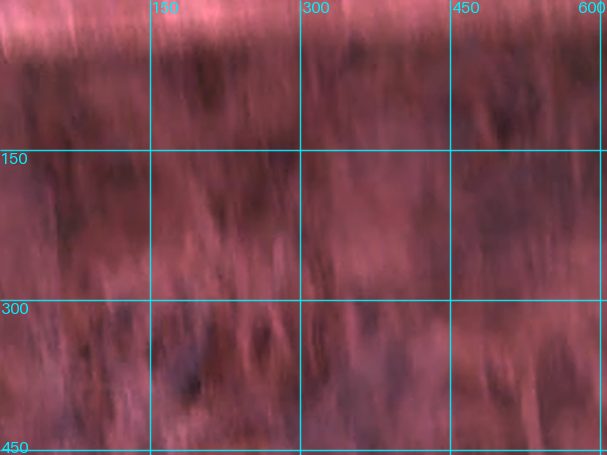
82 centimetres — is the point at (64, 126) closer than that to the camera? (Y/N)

Y

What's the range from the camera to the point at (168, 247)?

Looks like 45.5 centimetres.

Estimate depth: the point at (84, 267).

Looks like 45.8 centimetres.

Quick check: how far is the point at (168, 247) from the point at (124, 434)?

approx 10.8 centimetres

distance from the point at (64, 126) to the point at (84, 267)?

They're about 7.0 centimetres apart.

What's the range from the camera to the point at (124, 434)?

It's 48.4 centimetres away.

